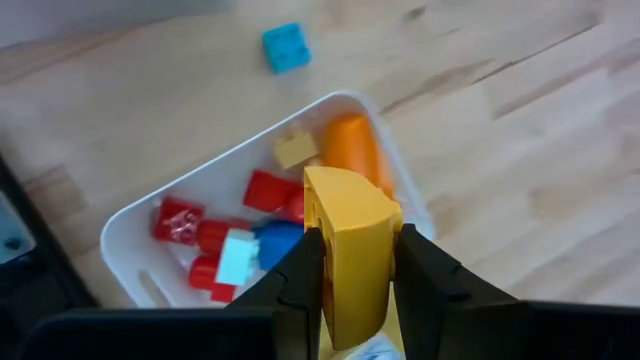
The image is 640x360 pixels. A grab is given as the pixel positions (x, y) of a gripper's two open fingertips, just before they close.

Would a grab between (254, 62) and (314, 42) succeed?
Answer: Yes

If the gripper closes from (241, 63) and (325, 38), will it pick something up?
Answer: Yes

